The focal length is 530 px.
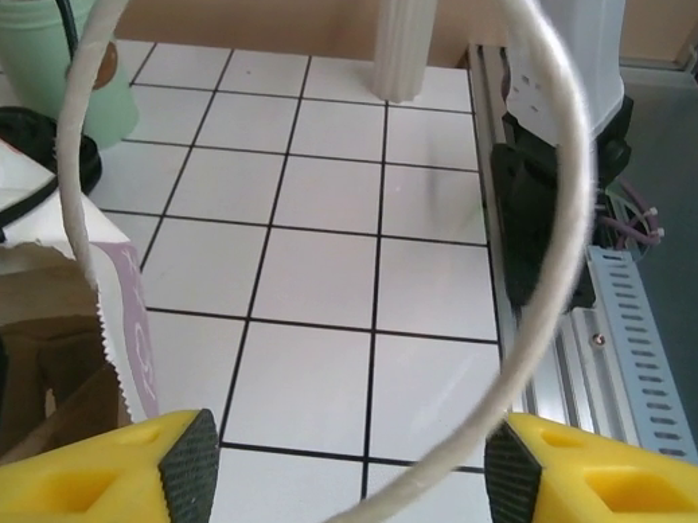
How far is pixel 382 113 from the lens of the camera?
1.970ft

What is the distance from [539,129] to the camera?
1.255 ft

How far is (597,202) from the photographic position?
506mm

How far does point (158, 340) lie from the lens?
409mm

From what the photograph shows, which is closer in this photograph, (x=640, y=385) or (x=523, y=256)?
(x=640, y=385)

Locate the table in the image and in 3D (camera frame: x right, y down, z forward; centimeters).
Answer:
(322,283), at (-2.3, 1.8, 45.0)

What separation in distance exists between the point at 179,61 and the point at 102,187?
0.227 metres

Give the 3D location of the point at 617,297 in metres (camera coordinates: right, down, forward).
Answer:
(0.230, 0.031, 0.456)

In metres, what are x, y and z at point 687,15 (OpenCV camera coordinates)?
(0.425, -0.309, 0.654)

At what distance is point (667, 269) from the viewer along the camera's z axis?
0.479 meters

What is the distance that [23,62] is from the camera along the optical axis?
45.7 cm

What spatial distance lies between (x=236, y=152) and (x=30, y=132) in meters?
0.209

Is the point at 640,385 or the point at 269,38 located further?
the point at 269,38

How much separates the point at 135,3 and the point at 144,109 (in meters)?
0.213

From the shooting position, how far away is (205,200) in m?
0.503

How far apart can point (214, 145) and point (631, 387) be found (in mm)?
440

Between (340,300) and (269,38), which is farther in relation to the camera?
(269,38)

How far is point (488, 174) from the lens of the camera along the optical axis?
0.545m
